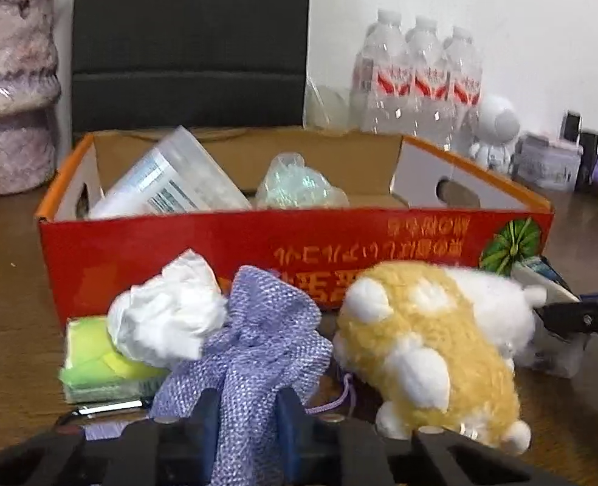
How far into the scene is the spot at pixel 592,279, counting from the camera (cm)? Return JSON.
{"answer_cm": 36.8}
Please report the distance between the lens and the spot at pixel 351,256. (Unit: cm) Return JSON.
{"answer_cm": 25.0}
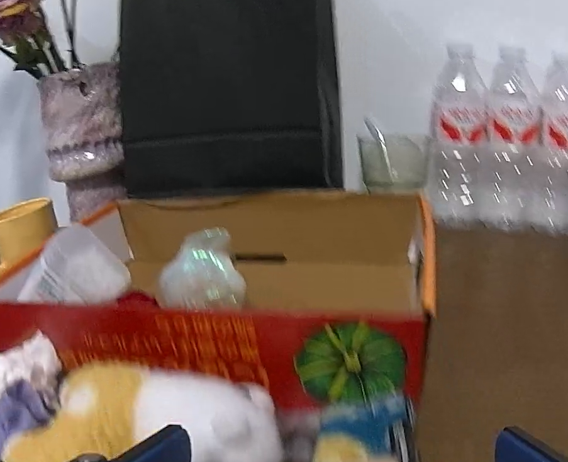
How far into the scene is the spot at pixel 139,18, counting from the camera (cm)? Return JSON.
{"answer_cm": 50.9}
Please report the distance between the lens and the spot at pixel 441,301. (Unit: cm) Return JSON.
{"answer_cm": 37.0}
